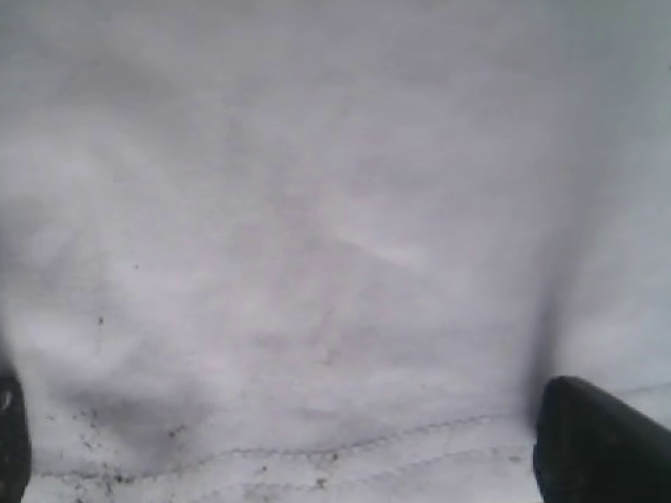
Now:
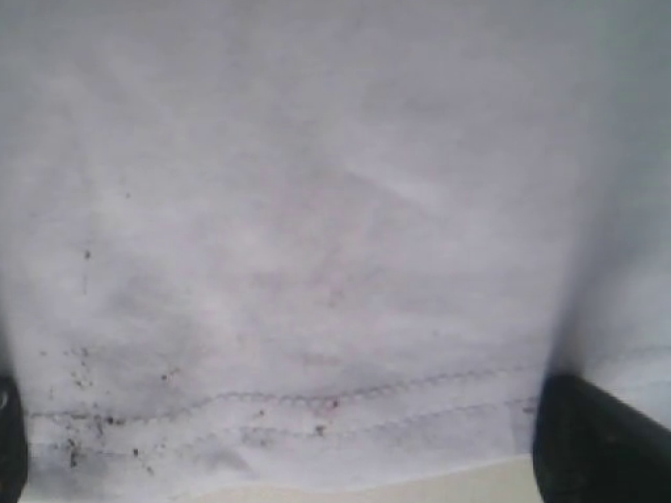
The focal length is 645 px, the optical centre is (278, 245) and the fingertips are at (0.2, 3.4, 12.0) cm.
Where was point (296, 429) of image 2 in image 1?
[299, 483]
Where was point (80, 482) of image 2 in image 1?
out of view
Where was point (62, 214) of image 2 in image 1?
[75, 284]
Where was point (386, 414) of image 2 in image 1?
[382, 464]
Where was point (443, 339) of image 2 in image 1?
[431, 390]
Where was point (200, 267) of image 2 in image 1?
[204, 330]
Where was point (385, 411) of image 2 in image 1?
[381, 461]
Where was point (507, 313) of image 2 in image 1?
[487, 364]
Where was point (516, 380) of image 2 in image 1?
[499, 426]
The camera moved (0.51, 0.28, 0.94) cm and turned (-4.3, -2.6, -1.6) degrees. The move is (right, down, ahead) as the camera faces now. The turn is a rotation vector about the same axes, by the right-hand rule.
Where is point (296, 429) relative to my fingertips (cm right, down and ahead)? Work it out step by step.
In image 1: (299, 483)
Lens distortion: small
Corrected for the turn = (299, 483) rotated by (4.3, 2.6, 1.6) degrees = (322, 431)
Shift in x = 322 - 296 = 26 px
Pixels from centre = 322 - 278 = 44 px
Depth = (focal length * move right - pixels from centre * move ahead) / shift = (645 * 0.51 - 44 * 0.94) / 26 = (328.95 - 41.36) / 26 = 287.59 / 26 = 11.1 cm
Right of the camera = (x - centre x) * depth / focal length = (296 - 278) * 11.1 / 645 = 0.3 cm
Down from the camera = (y - centre y) * depth / focal length = (429 - 245) * 11.1 / 645 = 3.2 cm
From the fingertips = (right, down, depth) - fingertips = (0.3, 3.2, 11.1) - (0.2, 3.4, 12.0) = (0.1, -0.2, -0.9) cm
If I closed now, would that point be between the fingertips? yes
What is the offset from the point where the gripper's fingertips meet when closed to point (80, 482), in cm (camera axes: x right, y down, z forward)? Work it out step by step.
In image 1: out of view, so can't triangulate
Estimated depth: about 12.1 cm
Right of the camera = (x - centre x) * depth / focal length = (80 - 278) * 12.1 / 645 = -3.7 cm
Down from the camera = (y - centre y) * depth / focal length = (482 - 245) * 12.1 / 645 = 4.4 cm
From the fingertips = (right, down, depth) - fingertips = (-3.7, 4.4, 12.1) - (0.2, 3.4, 12.0) = (-3.9, 1.0, 0.1) cm
If I closed now, would that point be between the fingertips? maybe
